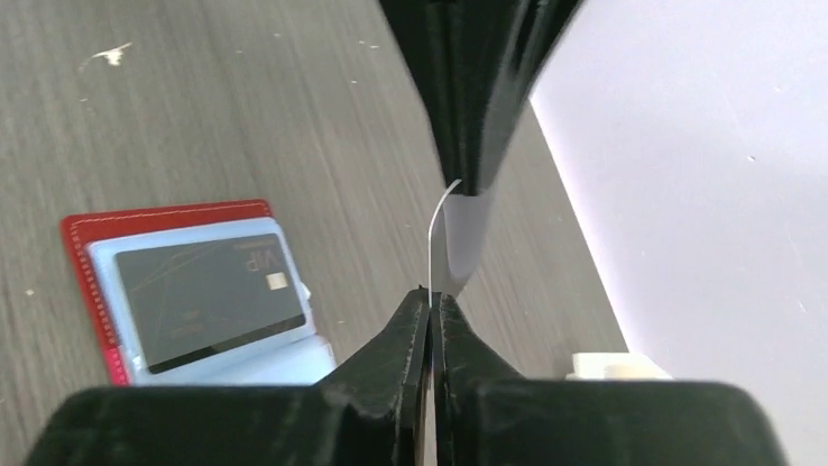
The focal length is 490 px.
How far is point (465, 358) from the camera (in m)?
0.090
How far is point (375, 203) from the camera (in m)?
0.367
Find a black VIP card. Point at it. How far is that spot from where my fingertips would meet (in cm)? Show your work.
Where the fingertips would meet: pixel (426, 301), depth: about 14.9 cm
Black VIP card: pixel (211, 289), depth: about 23.0 cm
Ahead = object depth - fingertip depth = 23.0 - 14.9 = 8.1 cm
Right of the fingertips: about -10.4 cm
Down from the fingertips: about 0.3 cm
Straight-line distance = sqrt(ahead^2 + right^2 + down^2) = sqrt(8.1^2 + (-10.4)^2 + 0.3^2) = 13.2 cm
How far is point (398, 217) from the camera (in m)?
0.384
